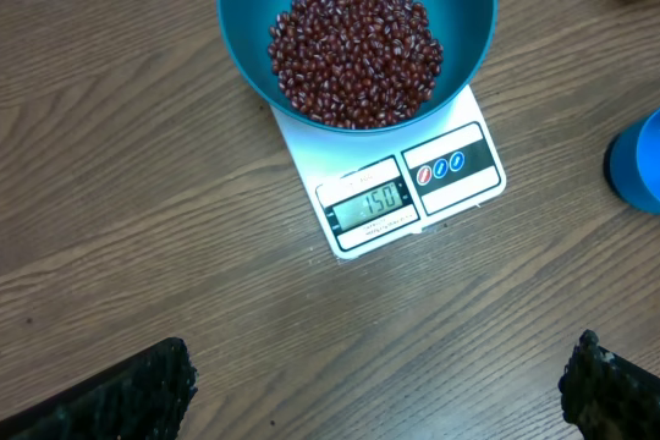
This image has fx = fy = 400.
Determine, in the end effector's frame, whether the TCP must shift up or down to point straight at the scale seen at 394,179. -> down
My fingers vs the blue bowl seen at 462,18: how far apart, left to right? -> right: 5.4 cm
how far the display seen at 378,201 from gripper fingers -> 22.6 cm
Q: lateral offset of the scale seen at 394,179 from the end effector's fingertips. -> right: 0.6 cm
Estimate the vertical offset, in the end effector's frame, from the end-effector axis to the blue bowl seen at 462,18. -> up: 7.8 cm
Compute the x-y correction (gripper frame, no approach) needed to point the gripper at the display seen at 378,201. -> left: 0.6 cm; down: 5.2 cm
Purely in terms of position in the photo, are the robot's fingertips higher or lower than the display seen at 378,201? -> lower
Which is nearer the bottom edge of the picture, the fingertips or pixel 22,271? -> the fingertips
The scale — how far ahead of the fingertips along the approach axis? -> 22.7 cm
